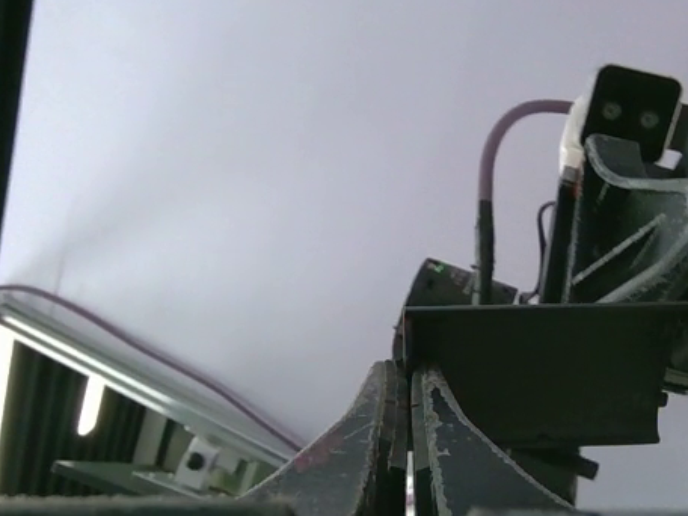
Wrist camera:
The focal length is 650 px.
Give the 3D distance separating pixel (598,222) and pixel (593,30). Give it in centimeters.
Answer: 38.8 centimeters
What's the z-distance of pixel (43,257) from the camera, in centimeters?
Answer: 87.4 centimeters
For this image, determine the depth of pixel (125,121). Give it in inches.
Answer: 30.1 inches
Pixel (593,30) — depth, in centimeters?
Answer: 56.5 centimeters
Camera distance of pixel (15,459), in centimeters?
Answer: 340.6 centimeters
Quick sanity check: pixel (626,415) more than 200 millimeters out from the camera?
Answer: no
